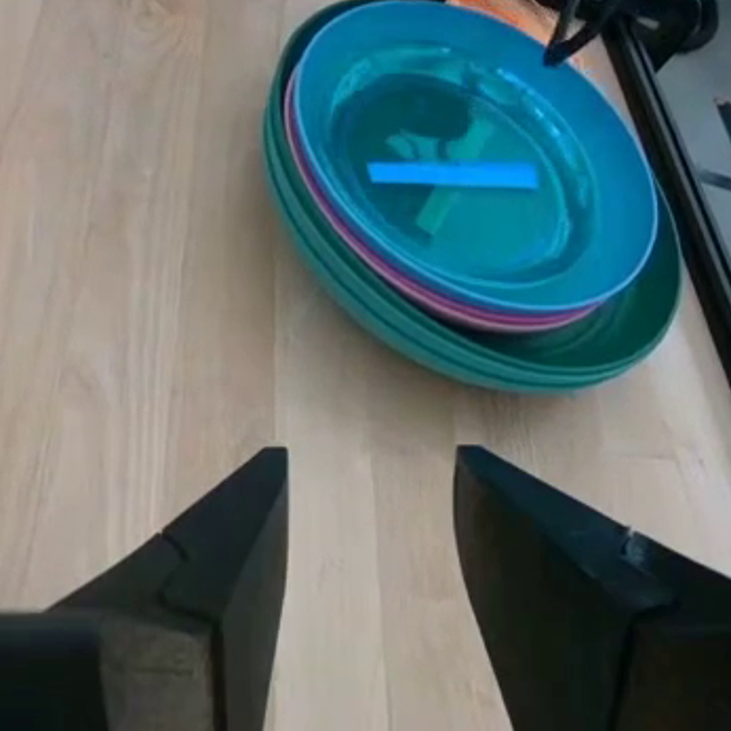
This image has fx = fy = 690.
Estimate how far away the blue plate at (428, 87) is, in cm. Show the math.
True size ≈ 19.2 cm
Edges: (307, 48), (638, 269)
Size in pixels = √((638 − 307)² + (269 − 48)²) = 398 px
Distance = focal length × true size / size in pixels = 690 × 19.2 / 398 = 33.3 cm
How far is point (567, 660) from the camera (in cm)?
7.0
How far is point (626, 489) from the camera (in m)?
0.361
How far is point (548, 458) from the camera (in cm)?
35.4
